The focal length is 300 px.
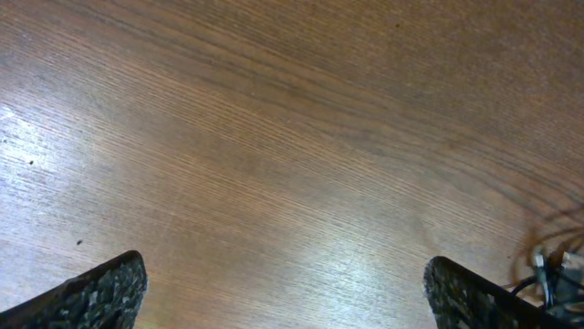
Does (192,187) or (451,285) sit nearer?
(451,285)

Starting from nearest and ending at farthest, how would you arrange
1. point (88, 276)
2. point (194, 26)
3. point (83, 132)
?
point (88, 276)
point (194, 26)
point (83, 132)

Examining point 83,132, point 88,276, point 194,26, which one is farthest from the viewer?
point 83,132

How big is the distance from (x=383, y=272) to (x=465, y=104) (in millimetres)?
144

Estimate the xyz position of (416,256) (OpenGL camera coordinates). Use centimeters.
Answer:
(10.0, -7.4, -23.8)

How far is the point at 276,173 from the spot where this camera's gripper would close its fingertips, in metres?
0.115

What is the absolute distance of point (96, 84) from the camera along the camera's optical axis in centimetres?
18.1

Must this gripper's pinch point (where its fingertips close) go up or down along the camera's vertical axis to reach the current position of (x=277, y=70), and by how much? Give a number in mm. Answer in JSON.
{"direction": "up", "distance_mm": 91}

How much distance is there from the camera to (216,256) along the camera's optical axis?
23.5cm

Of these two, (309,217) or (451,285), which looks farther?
(309,217)

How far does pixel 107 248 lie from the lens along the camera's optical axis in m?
0.231

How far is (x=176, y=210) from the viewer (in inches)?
8.57

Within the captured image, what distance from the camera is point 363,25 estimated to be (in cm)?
17.0

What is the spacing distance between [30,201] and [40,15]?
130mm

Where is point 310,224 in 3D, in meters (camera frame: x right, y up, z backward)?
(0.014, -0.045, -0.224)

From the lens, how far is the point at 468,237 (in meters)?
0.231

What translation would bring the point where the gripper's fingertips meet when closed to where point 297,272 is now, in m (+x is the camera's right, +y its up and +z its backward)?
(0.005, -0.055, -0.148)

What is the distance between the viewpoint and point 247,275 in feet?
0.799

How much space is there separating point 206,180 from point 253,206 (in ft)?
0.126

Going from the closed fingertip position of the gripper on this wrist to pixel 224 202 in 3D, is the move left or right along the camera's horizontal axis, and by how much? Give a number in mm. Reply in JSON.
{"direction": "left", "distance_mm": 49}

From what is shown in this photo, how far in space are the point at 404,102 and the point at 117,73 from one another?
0.179 m

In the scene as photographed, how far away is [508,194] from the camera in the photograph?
0.216 meters

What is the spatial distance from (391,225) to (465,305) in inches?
5.96

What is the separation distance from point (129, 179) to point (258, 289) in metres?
0.135

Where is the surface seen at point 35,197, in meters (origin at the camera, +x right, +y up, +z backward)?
(-0.186, -0.024, -0.212)

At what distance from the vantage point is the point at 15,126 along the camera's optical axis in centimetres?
19.0

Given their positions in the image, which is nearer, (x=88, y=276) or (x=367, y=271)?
(x=88, y=276)
